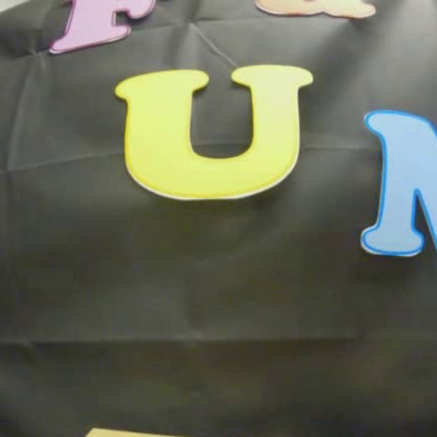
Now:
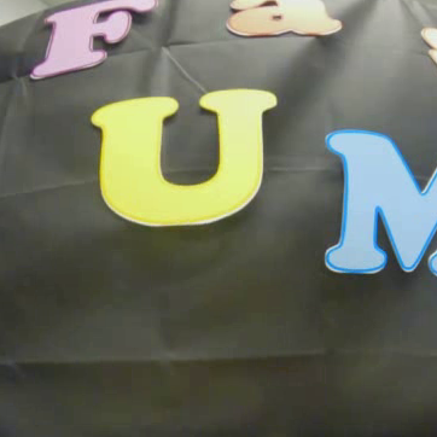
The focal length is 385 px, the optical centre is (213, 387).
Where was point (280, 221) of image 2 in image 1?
[315, 199]
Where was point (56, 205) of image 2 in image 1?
[76, 178]
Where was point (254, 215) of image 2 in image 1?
[288, 192]
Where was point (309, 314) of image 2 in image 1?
[344, 296]
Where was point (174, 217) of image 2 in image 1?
[205, 191]
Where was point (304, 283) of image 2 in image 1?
[339, 264]
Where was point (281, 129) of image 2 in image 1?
[316, 107]
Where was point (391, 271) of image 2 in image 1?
[428, 255]
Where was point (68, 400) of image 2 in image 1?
[87, 381]
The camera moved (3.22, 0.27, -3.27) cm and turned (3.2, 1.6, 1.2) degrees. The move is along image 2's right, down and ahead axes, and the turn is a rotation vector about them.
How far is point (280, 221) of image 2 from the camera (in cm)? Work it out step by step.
In image 1: (315, 199)
Lens distortion: too large to triangulate
Depth ≈ 64.6 cm
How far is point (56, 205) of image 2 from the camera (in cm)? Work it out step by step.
In image 1: (76, 178)
Lens distortion: too large to triangulate
Depth ≈ 65.8 cm
